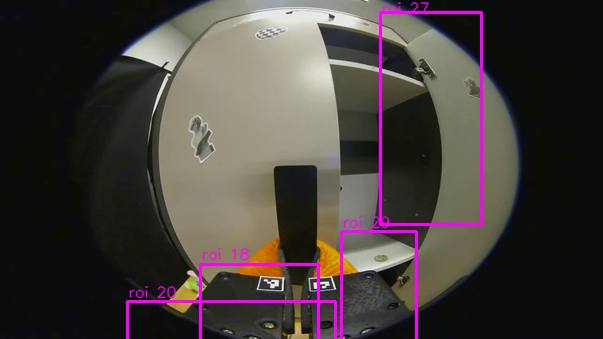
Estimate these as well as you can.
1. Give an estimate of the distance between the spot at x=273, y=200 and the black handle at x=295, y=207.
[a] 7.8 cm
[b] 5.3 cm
b
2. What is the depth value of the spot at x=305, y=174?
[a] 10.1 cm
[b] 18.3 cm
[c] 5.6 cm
a
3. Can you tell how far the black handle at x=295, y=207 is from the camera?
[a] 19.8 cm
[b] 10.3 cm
b
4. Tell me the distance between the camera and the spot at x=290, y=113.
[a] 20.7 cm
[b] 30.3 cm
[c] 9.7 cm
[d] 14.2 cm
d
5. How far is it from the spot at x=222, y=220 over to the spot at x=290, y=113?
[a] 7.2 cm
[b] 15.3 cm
b
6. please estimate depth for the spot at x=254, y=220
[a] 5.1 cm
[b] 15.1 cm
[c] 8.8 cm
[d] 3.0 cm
b
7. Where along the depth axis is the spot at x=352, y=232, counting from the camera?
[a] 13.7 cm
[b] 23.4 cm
b
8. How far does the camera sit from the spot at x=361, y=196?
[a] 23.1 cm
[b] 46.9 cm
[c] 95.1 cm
a
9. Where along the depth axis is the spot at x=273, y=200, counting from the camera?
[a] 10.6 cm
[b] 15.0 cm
b
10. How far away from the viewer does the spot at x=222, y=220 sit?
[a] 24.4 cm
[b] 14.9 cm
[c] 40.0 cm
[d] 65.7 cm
b
